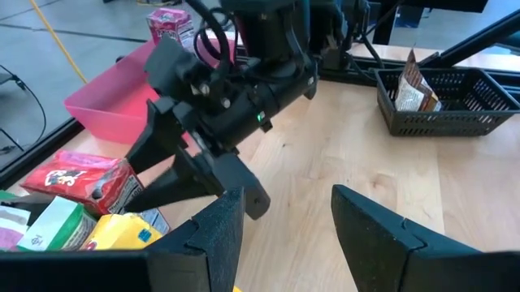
**Question:** Can you tell which is nearer the fingertips, the pink box at (168, 20) or the black basket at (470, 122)?
A: the pink box B: the black basket
**Answer:** B

**Question:** Which one, up or down in the camera frame, makes the tool point straight at the green-and-white carton at (62, 227)?
A: down B: up
**Answer:** A

**Question:** Compute the distance from the fingertips to the brown packet.
A: 31.6 cm B: 58.9 cm C: 16.9 cm
**Answer:** A

